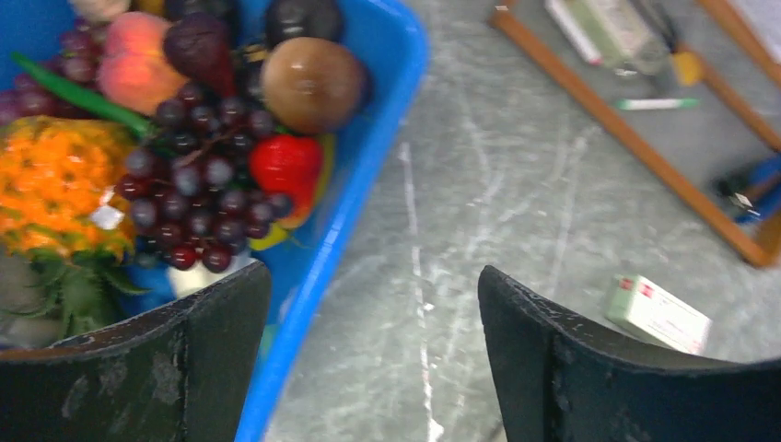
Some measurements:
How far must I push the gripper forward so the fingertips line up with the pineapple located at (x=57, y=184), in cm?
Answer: 9.4
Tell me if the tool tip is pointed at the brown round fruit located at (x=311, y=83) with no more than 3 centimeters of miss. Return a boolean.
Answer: false
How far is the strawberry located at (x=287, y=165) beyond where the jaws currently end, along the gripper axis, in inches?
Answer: 5.8
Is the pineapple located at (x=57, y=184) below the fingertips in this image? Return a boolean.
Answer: false
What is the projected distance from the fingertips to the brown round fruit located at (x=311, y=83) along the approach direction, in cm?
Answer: 17.9
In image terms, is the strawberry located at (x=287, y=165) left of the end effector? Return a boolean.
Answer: true
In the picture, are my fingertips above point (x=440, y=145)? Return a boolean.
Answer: false
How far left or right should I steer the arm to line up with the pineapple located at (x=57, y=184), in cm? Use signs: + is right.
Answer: -20.6
